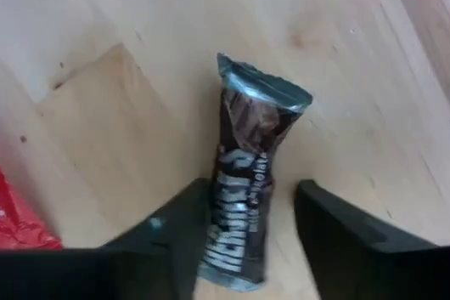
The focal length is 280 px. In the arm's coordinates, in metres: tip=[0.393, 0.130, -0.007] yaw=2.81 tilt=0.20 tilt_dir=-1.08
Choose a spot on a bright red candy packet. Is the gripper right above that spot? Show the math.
Bright red candy packet: pixel (2, 224)
Where the gripper would land: (256, 193)
Offset right in the picture ≈ -0.099 m
Offset up in the picture ≈ -0.012 m
Picture right, in the arm's axes = (cos(yaw), sin(yaw)) = (cos(2.81), sin(2.81)) = (-0.946, 0.326)
Picture up, in the arm's axes = (-sin(yaw), cos(yaw)) = (-0.326, -0.946)
Move = offset right × picture right + offset up × picture up = -0.099 × (-0.946, 0.326) + (-0.012) × (-0.326, -0.946) = (0.098, -0.021) m
Target = tip + move = (0.393, 0.130) + (0.098, -0.021) = (0.491, 0.109) m
Distance to move = √(0.098² + (-0.021)²) = 0.100 m
Lined up (within 0.02 m)? 0.100 ≥ 0.02, so no
